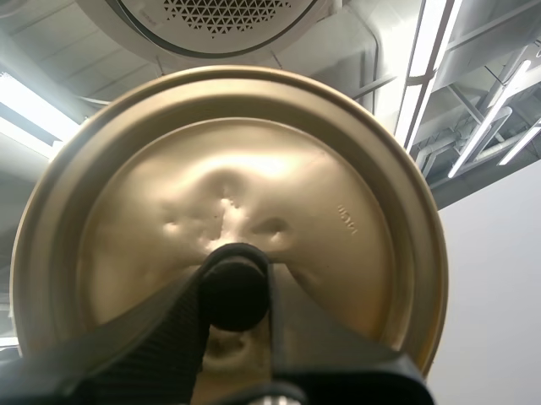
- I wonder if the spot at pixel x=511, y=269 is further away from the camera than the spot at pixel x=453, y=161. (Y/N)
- N.
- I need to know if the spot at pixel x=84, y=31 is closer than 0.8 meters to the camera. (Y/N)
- N.
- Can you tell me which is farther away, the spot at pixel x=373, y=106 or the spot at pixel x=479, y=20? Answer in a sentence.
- That's the spot at pixel x=373, y=106.
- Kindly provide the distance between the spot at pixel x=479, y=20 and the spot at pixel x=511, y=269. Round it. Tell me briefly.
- About 2.5 meters.
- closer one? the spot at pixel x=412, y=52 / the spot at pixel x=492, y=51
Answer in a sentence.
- That's the spot at pixel x=412, y=52.
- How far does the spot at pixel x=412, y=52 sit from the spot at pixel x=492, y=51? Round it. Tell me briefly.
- Straight line: 1.1 meters.
